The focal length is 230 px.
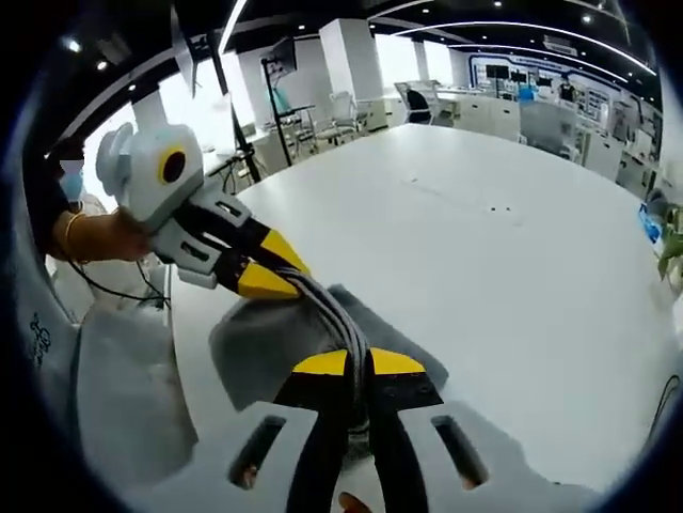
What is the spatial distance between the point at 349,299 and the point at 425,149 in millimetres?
611

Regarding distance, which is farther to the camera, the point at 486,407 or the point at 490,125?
the point at 490,125

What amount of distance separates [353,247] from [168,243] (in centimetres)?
27.4

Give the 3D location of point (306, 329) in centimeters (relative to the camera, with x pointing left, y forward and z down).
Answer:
(3.7, 17.2, 6.4)

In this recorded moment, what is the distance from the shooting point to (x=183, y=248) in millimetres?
144

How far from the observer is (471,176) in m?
0.478

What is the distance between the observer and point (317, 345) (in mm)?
162

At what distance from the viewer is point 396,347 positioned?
22.2 centimetres

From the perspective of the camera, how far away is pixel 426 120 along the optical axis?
6.812 feet

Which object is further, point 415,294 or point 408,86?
point 408,86

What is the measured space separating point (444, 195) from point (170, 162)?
458 millimetres

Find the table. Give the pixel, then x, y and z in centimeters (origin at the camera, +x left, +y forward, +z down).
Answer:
(480, 267), at (-17.7, 27.8, 2.4)

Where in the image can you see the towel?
(267, 342)

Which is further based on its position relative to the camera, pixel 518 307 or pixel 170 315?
pixel 170 315

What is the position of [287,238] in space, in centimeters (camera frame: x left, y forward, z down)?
(12.5, 42.3, -2.2)

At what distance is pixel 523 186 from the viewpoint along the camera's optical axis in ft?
1.352

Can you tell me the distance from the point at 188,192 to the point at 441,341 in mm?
286

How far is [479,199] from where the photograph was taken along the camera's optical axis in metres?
0.401

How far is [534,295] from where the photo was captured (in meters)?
0.221
